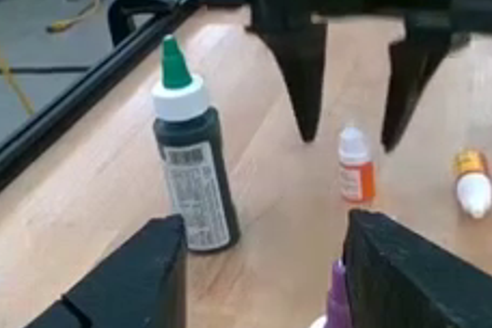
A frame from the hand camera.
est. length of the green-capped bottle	4.8 inches
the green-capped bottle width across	1.3 inches
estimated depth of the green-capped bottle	14.1 inches
